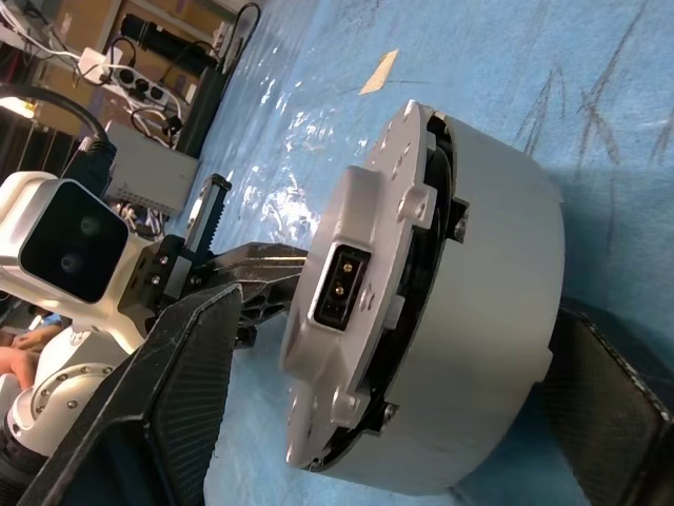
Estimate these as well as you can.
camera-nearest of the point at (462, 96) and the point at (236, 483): point at (462, 96)
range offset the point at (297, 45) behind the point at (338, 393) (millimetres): 380
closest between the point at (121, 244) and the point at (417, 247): point at (417, 247)
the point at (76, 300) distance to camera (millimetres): 176
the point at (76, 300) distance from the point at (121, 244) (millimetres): 30
